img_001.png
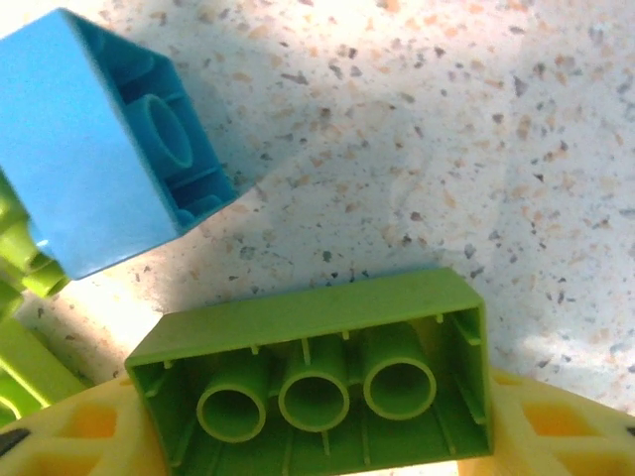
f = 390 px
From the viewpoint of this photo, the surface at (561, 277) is 8.6cm away.
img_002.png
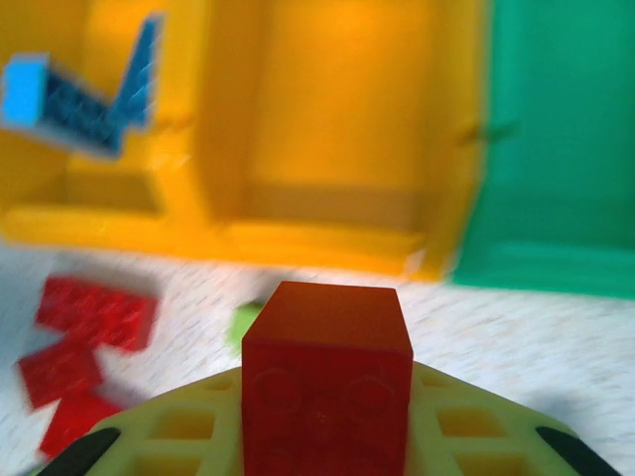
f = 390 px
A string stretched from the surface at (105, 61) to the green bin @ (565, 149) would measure 28.2cm.
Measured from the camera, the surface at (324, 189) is 22.4cm away.
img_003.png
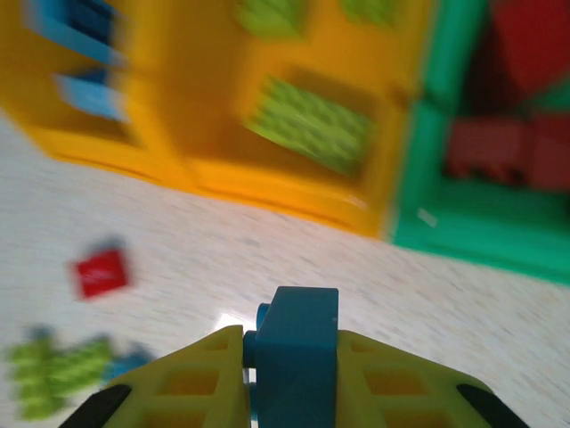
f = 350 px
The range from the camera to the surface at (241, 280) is 23.2cm.
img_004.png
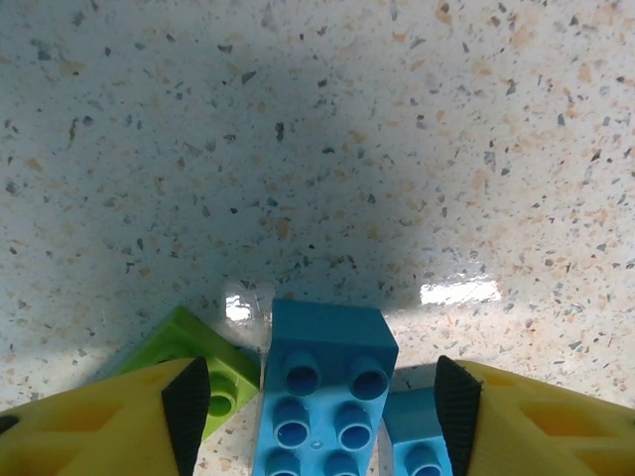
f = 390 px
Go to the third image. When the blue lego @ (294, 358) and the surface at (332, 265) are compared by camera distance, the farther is the surface at (332, 265).
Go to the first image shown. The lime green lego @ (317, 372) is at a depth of 6.9cm.
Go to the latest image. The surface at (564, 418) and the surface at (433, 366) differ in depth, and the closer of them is the surface at (564, 418).
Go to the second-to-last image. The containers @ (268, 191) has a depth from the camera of 18.1cm.
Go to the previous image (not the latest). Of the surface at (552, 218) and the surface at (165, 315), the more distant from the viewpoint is the surface at (165, 315).
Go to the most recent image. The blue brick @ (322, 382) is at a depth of 9.6cm.
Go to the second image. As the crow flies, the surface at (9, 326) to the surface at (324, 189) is 21.9cm.
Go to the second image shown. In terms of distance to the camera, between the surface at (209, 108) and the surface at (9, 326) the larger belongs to the surface at (9, 326).
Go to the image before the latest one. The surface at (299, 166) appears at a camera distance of 18.0cm.
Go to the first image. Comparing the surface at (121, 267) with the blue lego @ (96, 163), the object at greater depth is the surface at (121, 267).
